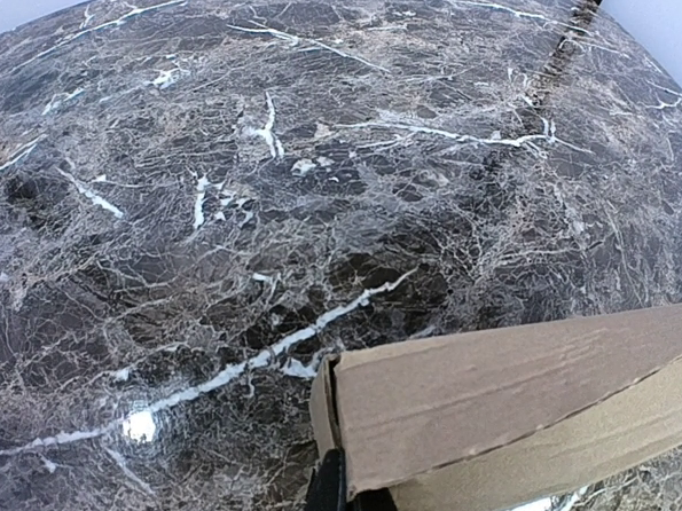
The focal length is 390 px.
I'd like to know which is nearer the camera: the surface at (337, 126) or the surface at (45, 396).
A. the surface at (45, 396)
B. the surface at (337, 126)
A

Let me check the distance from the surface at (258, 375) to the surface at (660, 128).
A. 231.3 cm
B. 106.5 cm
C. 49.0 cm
C

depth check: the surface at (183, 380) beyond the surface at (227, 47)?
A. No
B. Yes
A

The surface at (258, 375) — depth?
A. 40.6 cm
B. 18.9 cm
B

